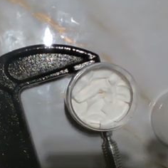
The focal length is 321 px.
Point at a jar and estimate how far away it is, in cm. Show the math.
Position in the image: (100, 95)
Edge pixels: (65, 97), (136, 97)
Size in pixels = 136 − 65 = 71 px
Physical size ≈ 6.6 cm
Depth = focal length × physical size ÷ size in pixels = 321 × 6.6 ÷ 71 = 29.8 cm
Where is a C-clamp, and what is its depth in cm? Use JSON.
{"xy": [6, 129], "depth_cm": 35.3}
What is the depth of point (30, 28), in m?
0.361
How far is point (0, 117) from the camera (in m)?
0.352
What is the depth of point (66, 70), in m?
0.348
